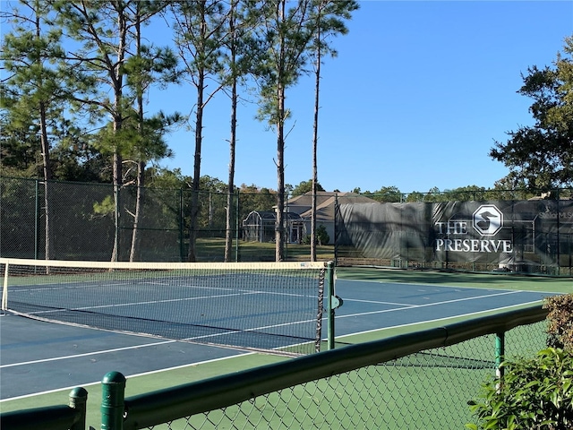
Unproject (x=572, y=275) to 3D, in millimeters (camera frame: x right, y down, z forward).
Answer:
(10333, 2183, 22328)

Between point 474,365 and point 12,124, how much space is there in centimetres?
1858

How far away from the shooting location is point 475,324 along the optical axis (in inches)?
139

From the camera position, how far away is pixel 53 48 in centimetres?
2103

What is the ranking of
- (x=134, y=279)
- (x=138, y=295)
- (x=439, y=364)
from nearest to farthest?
(x=439, y=364), (x=138, y=295), (x=134, y=279)

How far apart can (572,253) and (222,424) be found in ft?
63.9

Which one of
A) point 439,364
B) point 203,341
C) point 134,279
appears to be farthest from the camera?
point 134,279

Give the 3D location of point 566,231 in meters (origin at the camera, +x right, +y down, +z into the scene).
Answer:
(9.90, 0.59, 21.88)

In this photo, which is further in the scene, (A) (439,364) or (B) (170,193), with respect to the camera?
(B) (170,193)

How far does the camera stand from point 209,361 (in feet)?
26.6

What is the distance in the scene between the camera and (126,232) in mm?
23969

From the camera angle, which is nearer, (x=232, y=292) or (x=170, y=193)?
(x=232, y=292)

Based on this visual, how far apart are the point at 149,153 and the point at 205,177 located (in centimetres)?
5003

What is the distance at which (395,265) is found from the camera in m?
26.6

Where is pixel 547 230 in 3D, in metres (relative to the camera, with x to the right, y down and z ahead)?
(9.39, 0.56, 22.25)

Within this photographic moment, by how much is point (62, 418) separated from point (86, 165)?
38.7 metres

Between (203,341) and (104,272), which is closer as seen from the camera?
(203,341)

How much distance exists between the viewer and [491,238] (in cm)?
2369

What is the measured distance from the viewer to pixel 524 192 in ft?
83.9

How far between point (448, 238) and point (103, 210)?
13510 mm

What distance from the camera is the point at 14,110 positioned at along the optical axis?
2075 cm

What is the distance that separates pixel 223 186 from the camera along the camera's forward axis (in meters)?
67.4

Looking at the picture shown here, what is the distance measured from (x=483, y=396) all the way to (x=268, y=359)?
16.7 feet
